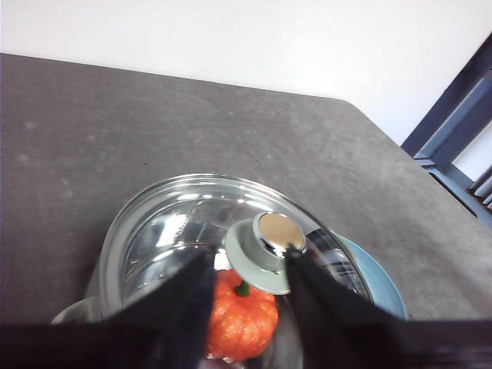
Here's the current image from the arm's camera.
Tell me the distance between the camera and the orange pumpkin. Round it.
0.30 meters
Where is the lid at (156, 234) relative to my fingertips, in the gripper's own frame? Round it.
Left by 0.09 meters / down by 0.08 meters / forward by 0.17 meters
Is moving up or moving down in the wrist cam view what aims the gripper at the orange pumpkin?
Down
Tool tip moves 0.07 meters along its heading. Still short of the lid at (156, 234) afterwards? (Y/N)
Y
